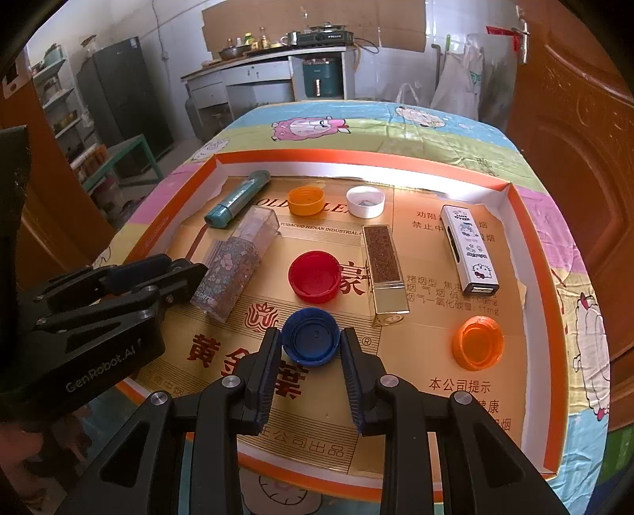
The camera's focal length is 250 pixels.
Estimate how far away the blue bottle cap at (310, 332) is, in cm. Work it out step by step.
True size ≈ 3.0 cm
Edge pixels: (310, 307), (310, 366)
Apparent size = 366 - 307 = 59 px
Distance = focal length · true size / apparent size = 250 · 3.0 / 59 = 12.7 cm
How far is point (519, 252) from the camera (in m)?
0.14
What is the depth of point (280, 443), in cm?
10.1
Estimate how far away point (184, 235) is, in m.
0.19
